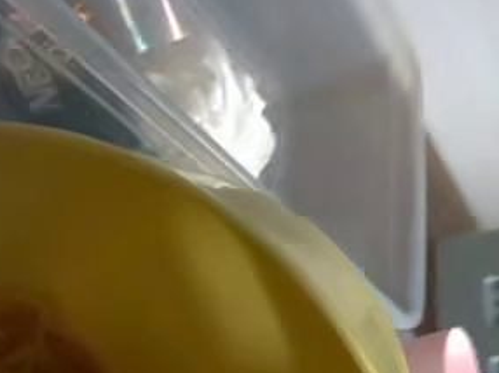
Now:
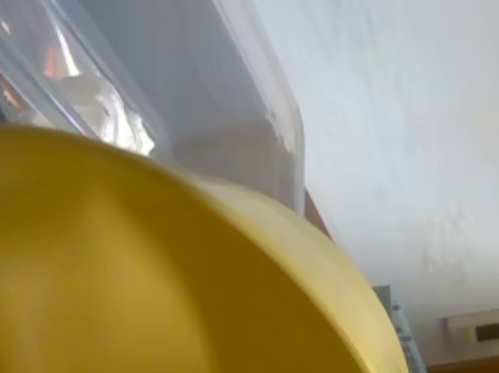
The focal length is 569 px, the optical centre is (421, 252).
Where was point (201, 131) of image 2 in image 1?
[317, 81]
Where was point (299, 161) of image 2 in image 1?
[419, 106]
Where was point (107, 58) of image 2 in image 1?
[220, 12]
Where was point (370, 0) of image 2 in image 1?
out of view
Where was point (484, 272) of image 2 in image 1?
out of view
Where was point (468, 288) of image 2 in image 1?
out of view
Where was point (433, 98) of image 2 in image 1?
out of view
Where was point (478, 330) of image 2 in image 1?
out of view
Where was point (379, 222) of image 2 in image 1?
out of view
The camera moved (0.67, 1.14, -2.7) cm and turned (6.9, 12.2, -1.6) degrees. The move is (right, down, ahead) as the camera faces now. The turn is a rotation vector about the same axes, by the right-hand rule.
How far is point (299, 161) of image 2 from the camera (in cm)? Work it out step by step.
Match in image 1: (419, 106)
Lens distortion: small
With the camera's turn undone = (419, 106) rotated by (-6.9, -12.2, 1.6) degrees = (300, 173)
Disparity in y = 173 - 161 = 12 px
Pixels from centre = 173 - 252 = -79 px
Depth = (focal length * move down - pixels from centre * move ahead) / disparity = (569 * 1.14 - (-79) * (-2.7)) / 12 = (648.66 - 213.3) / 12 = 435.36 / 12 = 36.3 cm
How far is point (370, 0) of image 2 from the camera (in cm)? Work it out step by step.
Match in image 1: out of view, so can't triangulate
Estimated depth ~ 57.1 cm
